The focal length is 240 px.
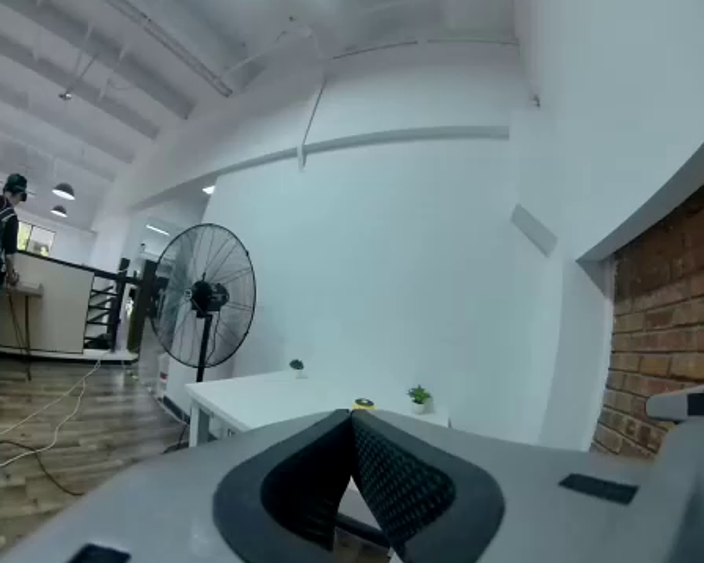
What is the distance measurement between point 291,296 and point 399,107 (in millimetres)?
1229

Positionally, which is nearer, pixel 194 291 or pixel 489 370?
pixel 489 370

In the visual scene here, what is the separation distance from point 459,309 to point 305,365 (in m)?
0.751

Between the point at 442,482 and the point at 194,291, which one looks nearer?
the point at 442,482

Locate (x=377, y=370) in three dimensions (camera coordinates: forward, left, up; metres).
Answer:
(0.968, -0.112, -0.378)

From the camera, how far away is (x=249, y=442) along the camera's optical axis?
72 mm

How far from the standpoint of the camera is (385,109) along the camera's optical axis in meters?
1.229

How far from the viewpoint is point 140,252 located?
227.6cm

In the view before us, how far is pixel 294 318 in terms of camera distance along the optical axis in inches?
46.90

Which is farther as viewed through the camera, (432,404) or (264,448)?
(432,404)

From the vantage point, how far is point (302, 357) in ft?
3.678

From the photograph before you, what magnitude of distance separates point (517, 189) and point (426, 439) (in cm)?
102.0

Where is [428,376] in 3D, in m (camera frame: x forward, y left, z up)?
(0.884, -0.307, -0.377)

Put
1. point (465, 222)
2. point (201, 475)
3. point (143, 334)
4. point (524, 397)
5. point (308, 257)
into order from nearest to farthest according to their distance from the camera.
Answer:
1. point (201, 475)
2. point (524, 397)
3. point (465, 222)
4. point (308, 257)
5. point (143, 334)

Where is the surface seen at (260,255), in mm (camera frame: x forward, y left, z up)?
(1397, 562, 164)

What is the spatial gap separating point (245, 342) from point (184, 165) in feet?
7.301

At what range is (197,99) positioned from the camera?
2414mm

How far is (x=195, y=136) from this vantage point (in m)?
2.273

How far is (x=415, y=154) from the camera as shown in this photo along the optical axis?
1145 mm

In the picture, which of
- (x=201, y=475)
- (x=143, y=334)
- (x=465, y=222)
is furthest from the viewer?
(x=143, y=334)

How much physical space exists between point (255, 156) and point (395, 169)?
109.1 cm

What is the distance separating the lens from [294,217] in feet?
4.438

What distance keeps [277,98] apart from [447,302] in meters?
2.122
